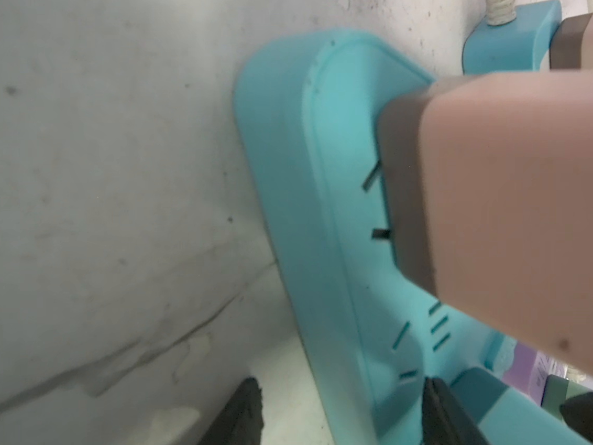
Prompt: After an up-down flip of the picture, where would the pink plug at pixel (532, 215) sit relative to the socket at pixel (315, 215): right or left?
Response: right

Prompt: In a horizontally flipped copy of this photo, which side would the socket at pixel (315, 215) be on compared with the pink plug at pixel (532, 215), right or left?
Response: right

